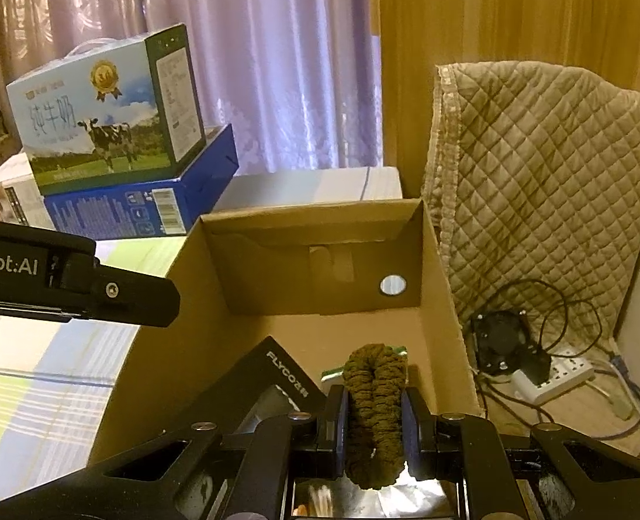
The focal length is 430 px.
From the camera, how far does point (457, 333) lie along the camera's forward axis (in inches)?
9.47

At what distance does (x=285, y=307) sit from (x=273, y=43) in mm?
1198

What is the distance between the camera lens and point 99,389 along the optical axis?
0.401 metres

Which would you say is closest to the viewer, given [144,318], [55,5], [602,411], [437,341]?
[144,318]

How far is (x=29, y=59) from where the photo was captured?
4.654 feet

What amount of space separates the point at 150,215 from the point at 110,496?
1.919 feet

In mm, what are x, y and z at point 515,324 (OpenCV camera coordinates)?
(349, 113, 724)

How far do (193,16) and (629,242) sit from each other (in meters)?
1.453

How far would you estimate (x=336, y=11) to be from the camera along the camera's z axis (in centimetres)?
122.4

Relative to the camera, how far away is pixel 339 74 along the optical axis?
135.0 cm

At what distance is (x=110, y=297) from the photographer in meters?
0.124

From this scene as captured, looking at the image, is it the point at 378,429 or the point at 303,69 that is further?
the point at 303,69

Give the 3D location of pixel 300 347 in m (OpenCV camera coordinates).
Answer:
(-0.019, 0.084, 0.417)

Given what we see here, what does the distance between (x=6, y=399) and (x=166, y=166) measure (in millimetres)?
357

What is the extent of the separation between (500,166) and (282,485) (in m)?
0.639

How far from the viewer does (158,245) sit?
1.966ft

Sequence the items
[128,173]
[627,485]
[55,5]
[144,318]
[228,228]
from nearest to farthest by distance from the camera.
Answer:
[627,485] → [144,318] → [228,228] → [128,173] → [55,5]

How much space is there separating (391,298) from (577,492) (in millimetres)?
380

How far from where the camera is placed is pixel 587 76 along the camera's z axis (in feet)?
1.748

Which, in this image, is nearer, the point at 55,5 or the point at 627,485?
the point at 627,485

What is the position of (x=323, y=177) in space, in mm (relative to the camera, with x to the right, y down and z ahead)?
(4, -133, 706)

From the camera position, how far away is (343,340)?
41.8 centimetres

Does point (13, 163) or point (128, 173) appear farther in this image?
point (13, 163)
